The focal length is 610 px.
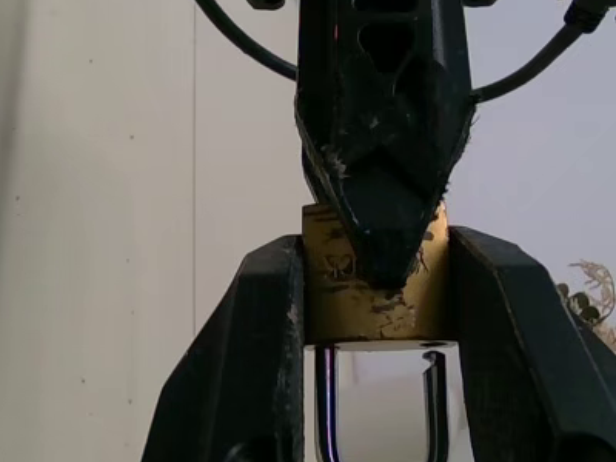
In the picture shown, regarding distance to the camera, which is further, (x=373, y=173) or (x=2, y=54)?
(x=2, y=54)

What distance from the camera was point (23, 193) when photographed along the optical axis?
0.246 metres

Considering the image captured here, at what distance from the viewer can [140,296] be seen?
1.010ft

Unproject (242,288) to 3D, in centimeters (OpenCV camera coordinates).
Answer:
(-0.8, 0.7, 8.0)

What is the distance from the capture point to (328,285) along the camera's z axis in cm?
9.0

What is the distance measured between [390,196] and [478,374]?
2.7 centimetres

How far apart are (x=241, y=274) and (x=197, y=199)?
305mm

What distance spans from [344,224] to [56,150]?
0.217 m

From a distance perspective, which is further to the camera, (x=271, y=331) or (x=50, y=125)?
(x=50, y=125)

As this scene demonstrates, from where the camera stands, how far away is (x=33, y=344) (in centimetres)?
23.3

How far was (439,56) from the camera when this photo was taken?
0.285 feet

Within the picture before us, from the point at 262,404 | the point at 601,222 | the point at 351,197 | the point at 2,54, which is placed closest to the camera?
the point at 262,404

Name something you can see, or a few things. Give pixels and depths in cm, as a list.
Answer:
- brass padlock [342, 313]: 8.8 cm
- shackle [327, 436]: 10.3 cm

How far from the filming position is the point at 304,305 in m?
0.091

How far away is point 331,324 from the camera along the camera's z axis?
0.291 feet

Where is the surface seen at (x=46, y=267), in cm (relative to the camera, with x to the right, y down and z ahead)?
(-10.7, 1.5, 24.9)

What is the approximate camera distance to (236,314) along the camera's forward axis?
7.5 centimetres
